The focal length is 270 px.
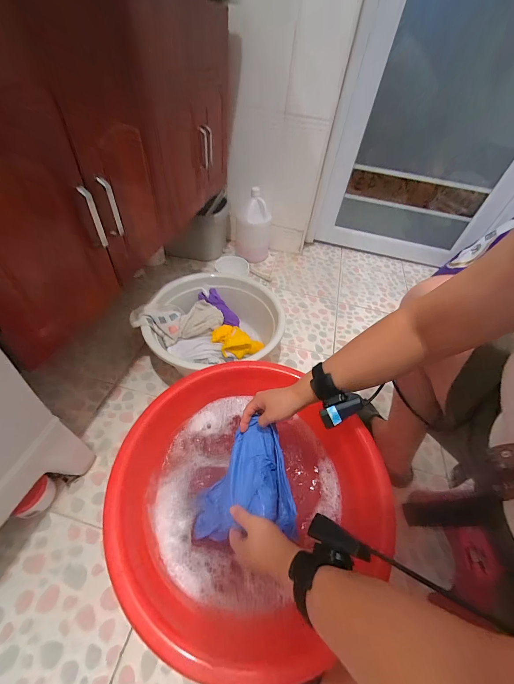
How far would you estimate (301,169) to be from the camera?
97.4cm

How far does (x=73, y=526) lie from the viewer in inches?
21.03

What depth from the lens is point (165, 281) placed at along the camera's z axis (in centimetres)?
104.9

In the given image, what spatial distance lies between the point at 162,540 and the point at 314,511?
0.286 m

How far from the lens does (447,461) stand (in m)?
0.680

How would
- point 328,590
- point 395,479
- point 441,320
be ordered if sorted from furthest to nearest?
point 395,479 > point 441,320 > point 328,590

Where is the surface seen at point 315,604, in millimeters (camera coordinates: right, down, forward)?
(57, 256, 259)

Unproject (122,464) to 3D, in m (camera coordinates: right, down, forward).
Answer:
(-0.248, 0.226, 0.493)

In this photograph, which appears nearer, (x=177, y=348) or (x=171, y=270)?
(x=177, y=348)

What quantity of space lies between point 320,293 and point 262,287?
0.314 m

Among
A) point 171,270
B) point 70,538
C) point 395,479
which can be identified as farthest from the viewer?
point 171,270

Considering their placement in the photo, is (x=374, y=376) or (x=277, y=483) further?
(x=277, y=483)

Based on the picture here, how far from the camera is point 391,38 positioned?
81.1cm

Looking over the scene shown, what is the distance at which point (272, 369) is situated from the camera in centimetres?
62.2

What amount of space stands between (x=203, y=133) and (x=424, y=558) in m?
1.145

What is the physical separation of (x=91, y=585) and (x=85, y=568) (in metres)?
0.030

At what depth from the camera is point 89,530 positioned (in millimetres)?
533

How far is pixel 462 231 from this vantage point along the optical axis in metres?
1.128

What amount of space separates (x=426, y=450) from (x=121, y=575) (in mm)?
724

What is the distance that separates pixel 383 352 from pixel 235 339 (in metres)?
0.465

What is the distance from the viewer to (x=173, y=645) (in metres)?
0.333

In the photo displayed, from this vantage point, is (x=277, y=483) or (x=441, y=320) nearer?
(x=441, y=320)

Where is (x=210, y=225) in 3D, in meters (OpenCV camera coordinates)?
(-0.179, -0.447, 1.020)
